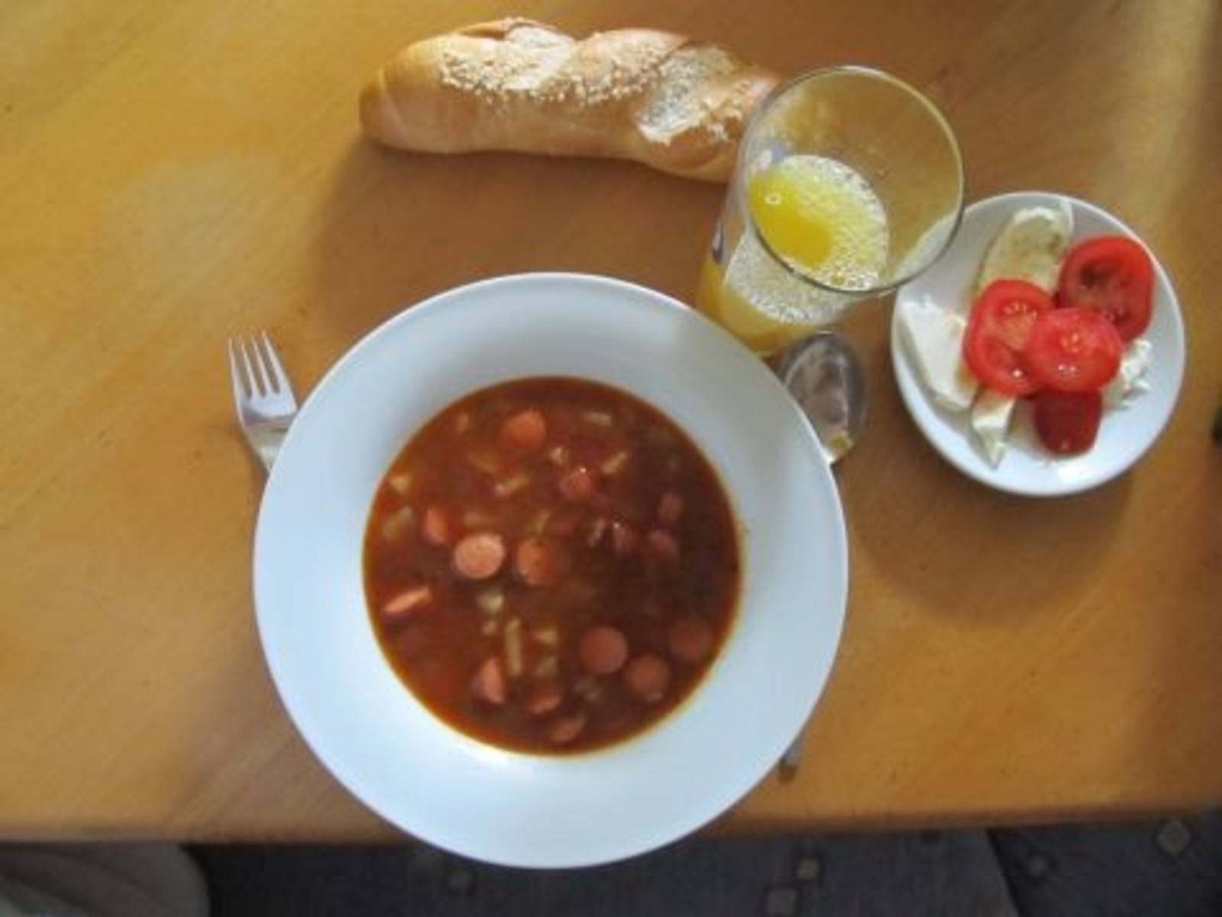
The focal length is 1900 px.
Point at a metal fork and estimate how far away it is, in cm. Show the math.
Location: (260, 395)
Endpoints: (250, 336), (270, 470)
Apparent size = sqrt((270 - 250)**2 + (470 - 336)**2) = 135 px
True size ~ 5.4 cm
Distance = focal length * true size / apparent size = 1900 * 5.4 / 135 = 76.0 cm
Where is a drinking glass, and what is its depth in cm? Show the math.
Location: (829, 205)
Endpoints: (731, 333), (919, 93)
Apparent size = sqrt((919 - 731)**2 + (333 - 93)**2) = 305 px
True size ~ 11.7 cm
Distance = focal length * true size / apparent size = 1900 * 11.7 / 305 = 72.9 cm
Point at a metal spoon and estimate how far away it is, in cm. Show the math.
Location: (834, 423)
Endpoints: (786, 779), (830, 335)
Apparent size = sqrt((830 - 786)**2 + (779 - 335)**2) = 446 px
True size ~ 18.3 cm
Distance = focal length * true size / apparent size = 1900 * 18.3 / 446 = 78.0 cm
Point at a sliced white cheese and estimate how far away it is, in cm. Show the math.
Location: (938, 351)
Endpoints: (916, 299), (963, 409)
Apparent size = sqrt((963 - 916)**2 + (409 - 299)**2) = 120 px
True size ~ 4.9 cm
Distance = focal length * true size / apparent size = 1900 * 4.9 / 120 = 77.6 cm
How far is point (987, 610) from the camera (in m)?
0.777
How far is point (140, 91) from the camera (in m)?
0.779
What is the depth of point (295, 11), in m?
0.788
